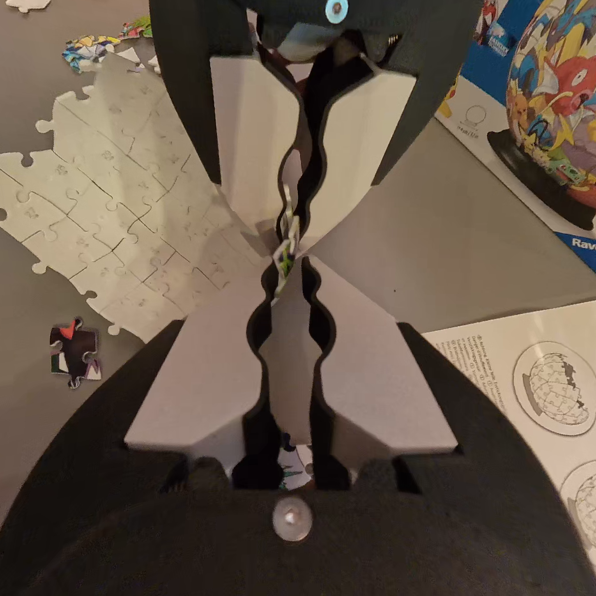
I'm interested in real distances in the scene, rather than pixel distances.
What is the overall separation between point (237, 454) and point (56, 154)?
0.164 meters

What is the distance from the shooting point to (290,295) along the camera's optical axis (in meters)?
0.203

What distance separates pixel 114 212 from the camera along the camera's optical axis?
6.72 inches

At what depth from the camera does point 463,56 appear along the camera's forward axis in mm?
101

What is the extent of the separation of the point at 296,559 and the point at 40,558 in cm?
3.8

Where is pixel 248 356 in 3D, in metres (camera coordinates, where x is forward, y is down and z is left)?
(0.083, 0.015, 0.013)

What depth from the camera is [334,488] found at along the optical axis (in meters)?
0.177

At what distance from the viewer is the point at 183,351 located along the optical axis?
0.275 feet

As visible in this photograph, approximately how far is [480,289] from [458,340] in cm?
3.6

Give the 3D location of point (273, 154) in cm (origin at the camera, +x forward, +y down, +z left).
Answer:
(11.3, -5.0, 0.9)

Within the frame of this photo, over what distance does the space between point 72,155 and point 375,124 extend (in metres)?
0.141

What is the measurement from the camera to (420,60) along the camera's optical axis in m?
0.100

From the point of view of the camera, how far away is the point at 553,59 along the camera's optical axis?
0.161 m

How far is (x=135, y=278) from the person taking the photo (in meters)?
0.180

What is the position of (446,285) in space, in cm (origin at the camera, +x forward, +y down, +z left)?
(20.8, -0.8, -9.2)

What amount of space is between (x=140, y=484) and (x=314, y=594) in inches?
1.29

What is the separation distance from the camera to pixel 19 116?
228 mm

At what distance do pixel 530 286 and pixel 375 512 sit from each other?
0.209 meters
